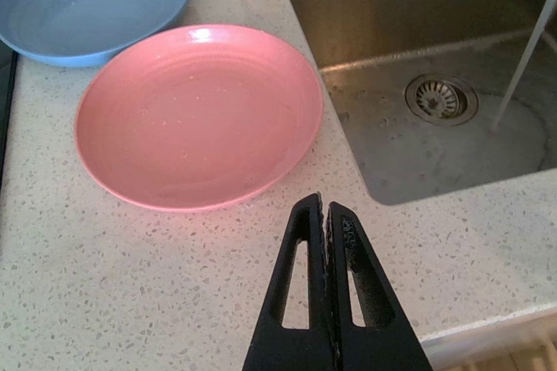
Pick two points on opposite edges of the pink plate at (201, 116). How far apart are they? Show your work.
Physical size ≈ 20.6 cm
Opposite edges: (76, 131), (322, 103)
Apparent size = √((322 - 76)² + (131 - 103)²) = 248 px
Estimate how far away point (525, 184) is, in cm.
30.7
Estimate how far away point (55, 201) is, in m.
0.327
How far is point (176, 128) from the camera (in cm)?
36.0
